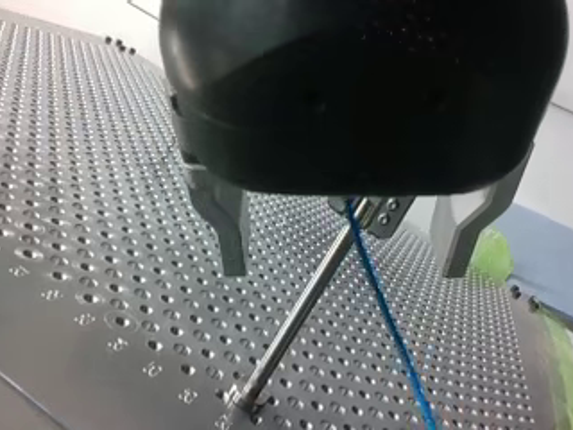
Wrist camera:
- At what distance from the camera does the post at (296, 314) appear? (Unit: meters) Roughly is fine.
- Roughly 0.24m.
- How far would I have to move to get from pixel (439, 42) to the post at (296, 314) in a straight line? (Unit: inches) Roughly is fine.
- About 7in apart.
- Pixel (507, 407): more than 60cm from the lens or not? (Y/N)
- N.
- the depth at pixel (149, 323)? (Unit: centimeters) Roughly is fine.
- It's about 27cm away.
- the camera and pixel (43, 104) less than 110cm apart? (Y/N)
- Y.
